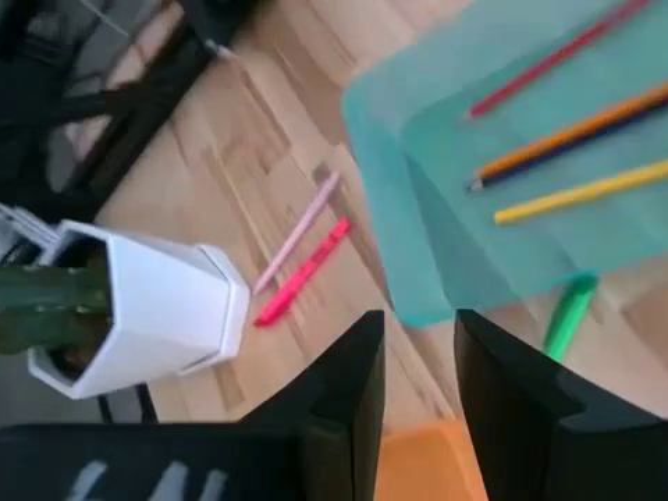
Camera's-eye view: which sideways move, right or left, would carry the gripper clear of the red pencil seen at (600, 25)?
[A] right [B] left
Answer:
B
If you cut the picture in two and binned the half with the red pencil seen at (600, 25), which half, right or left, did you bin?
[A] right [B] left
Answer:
A
